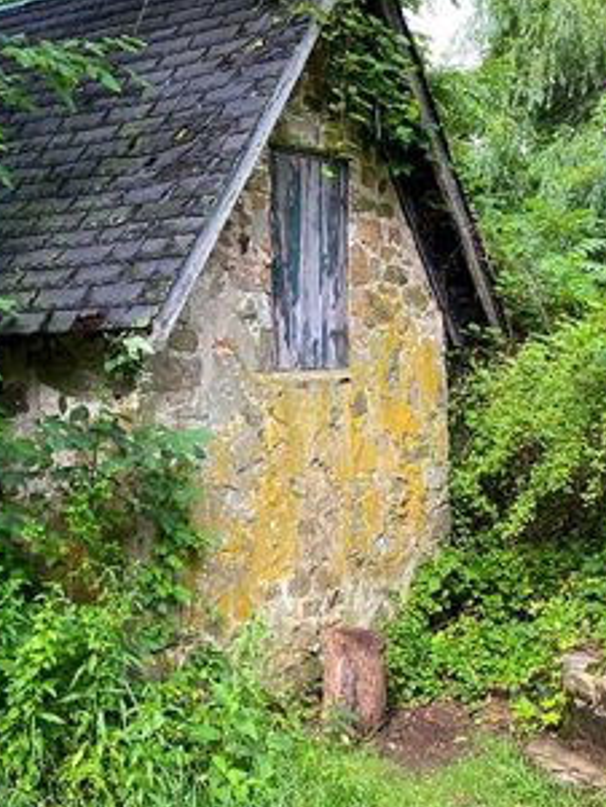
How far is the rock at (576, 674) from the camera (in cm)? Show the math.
Edge pixels: (578, 650), (578, 698)
Real span: about 25.1 cm
Apparent span = 698 - 650 = 48 px
Focal length: about 1010 px
Depth = focal length * real span / apparent span = 1010 * 25.1 / 48 = 528.1 cm
